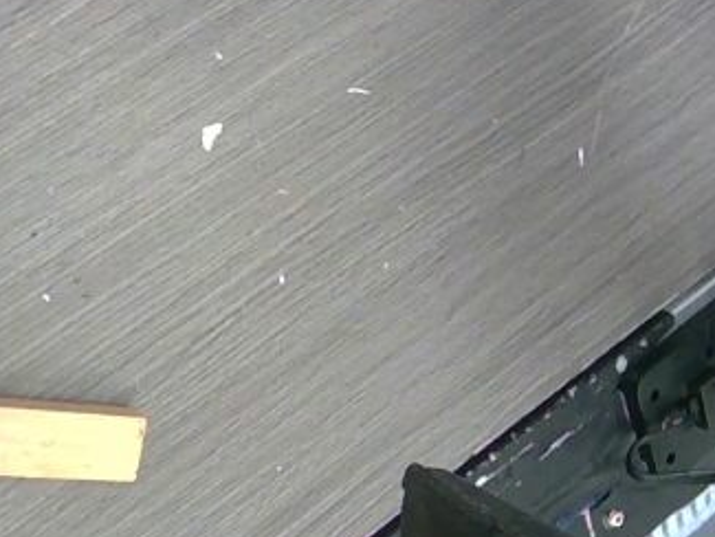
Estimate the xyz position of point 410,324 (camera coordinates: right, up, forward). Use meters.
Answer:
(0.020, -0.024, 0.413)

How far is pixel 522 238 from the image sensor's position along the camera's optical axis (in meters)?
0.44

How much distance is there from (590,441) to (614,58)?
17.8 cm

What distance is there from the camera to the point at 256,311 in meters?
0.37

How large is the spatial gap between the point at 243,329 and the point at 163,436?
0.168ft

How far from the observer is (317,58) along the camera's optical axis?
14.38 inches

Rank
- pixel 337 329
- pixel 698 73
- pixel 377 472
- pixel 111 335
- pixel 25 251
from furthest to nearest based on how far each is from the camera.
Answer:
pixel 698 73, pixel 377 472, pixel 337 329, pixel 111 335, pixel 25 251

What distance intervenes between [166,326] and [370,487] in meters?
0.13

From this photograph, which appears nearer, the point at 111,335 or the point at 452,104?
the point at 111,335

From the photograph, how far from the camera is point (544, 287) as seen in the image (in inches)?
17.97

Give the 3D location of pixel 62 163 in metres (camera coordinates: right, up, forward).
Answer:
(-0.098, 0.036, 0.311)

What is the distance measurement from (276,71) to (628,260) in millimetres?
212

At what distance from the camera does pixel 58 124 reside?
308 millimetres

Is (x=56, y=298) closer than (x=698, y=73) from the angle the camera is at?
Yes

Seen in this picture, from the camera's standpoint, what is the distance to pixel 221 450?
366mm

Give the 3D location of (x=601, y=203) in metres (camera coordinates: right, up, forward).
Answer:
(0.105, 0.028, 0.469)

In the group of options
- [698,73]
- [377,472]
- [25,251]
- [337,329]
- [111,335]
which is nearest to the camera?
[25,251]

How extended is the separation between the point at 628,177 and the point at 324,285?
168 millimetres

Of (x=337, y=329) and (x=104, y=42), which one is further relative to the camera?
(x=337, y=329)

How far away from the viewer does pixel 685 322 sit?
51.8cm

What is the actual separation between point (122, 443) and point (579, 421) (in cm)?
24.6

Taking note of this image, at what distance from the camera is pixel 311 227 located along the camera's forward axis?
37.5 cm

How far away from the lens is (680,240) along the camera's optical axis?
1.660 feet
